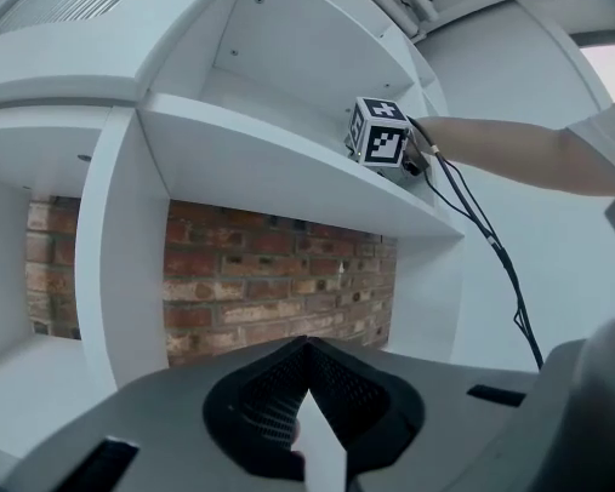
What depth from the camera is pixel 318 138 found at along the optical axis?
0.442 m

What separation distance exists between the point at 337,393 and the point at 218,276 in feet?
1.239

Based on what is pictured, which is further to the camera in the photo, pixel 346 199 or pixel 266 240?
pixel 266 240

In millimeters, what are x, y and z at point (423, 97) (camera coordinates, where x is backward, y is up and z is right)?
(-332, 369, 288)

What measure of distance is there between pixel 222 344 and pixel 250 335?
7.3cm

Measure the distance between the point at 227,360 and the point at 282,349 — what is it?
0.030m

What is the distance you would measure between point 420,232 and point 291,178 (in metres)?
0.452

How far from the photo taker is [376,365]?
0.071 metres

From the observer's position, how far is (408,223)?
0.372 m

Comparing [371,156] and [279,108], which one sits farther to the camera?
[279,108]

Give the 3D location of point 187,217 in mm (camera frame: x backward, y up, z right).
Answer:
(-345, 60, -253)

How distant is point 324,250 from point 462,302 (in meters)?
0.469

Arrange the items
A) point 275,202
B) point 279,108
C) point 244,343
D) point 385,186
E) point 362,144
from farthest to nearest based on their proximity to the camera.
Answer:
point 244,343 > point 279,108 > point 275,202 > point 362,144 > point 385,186

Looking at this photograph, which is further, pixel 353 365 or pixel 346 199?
pixel 346 199

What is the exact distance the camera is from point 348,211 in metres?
0.314

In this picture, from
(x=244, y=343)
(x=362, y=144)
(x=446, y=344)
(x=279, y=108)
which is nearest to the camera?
(x=362, y=144)

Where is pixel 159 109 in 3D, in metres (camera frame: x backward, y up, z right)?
(-0.076, 0.081, -0.088)

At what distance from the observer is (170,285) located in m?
0.327

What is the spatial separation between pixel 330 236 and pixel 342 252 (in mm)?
76

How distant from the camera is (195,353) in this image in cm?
35.2

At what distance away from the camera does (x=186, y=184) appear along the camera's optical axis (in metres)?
0.205

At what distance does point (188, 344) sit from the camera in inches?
13.52

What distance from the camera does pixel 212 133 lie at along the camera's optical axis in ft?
0.344
